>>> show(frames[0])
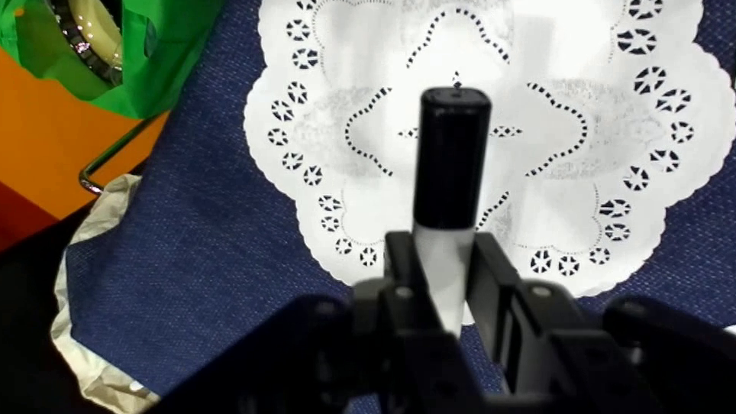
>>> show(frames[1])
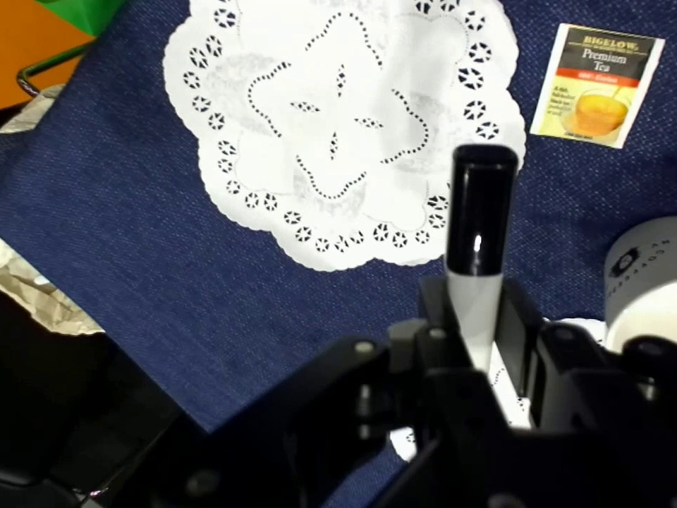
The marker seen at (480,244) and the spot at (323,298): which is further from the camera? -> spot at (323,298)
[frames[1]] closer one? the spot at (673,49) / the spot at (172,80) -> spot at (673,49)
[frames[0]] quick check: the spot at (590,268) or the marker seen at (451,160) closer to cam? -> marker seen at (451,160)
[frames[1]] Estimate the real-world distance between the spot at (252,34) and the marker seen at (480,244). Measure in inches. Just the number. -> 9.7
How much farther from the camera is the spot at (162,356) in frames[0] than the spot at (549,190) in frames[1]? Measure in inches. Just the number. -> 4.8
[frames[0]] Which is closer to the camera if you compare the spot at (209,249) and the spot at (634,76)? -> spot at (634,76)
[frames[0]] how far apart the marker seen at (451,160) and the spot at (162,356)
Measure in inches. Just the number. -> 14.8
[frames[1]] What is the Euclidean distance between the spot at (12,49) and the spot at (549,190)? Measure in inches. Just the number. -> 52.8
